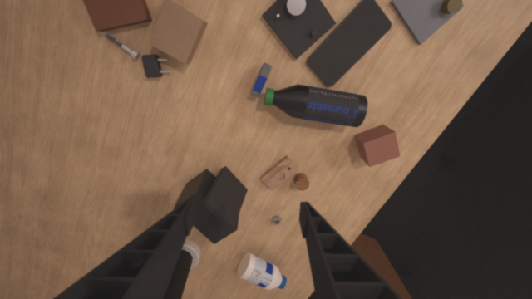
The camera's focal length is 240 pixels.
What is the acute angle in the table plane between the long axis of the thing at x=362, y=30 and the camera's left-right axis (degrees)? approximately 47°
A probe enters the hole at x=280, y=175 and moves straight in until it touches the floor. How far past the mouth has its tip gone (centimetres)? approximately 0.4 centimeters
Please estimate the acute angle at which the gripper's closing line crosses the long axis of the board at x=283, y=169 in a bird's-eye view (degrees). approximately 44°
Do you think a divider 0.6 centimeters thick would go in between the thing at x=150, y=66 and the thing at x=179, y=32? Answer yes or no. yes
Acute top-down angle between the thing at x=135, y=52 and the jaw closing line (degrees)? approximately 36°
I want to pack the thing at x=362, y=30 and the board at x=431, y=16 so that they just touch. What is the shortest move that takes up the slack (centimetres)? approximately 1.7 centimeters
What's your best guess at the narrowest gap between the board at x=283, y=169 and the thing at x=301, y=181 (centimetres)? approximately 1.0 centimeters
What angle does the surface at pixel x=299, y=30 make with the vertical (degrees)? approximately 90°
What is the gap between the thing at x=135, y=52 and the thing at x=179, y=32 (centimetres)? approximately 3.2 centimeters
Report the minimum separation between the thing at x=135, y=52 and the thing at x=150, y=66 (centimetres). approximately 0.7 centimeters
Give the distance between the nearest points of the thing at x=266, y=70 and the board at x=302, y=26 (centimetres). approximately 3.9 centimeters
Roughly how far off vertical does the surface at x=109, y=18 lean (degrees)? approximately 90°
